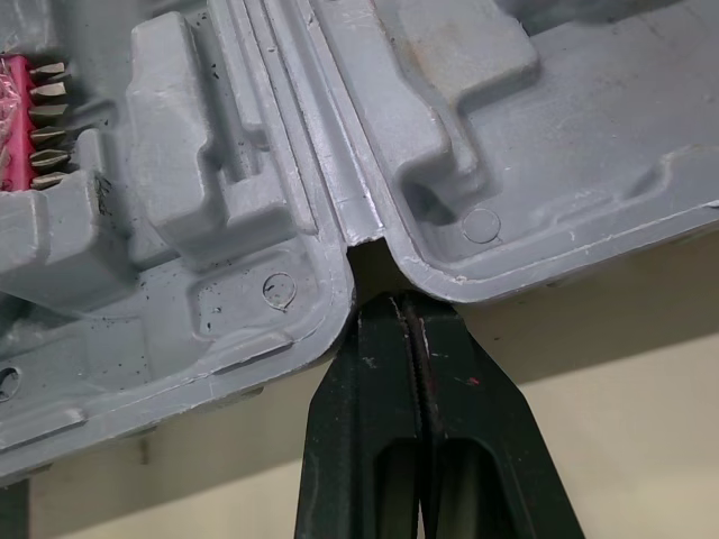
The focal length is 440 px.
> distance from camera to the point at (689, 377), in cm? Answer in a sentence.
Measured from the camera, the point at (689, 377) is 9.3 cm away.
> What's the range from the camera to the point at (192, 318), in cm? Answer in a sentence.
The distance between the lens and the point at (192, 318) is 10.1 cm.
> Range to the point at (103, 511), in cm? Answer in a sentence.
The camera sees the point at (103, 511) at a depth of 9.9 cm.
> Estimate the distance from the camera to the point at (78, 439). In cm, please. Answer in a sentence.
The point at (78, 439) appears at a camera distance of 8.3 cm.
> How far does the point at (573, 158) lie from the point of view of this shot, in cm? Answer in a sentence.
The point at (573, 158) is at a depth of 10.1 cm.
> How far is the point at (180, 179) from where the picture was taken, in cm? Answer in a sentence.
Along the camera's viewing axis, the point at (180, 179) is 10.1 cm out.
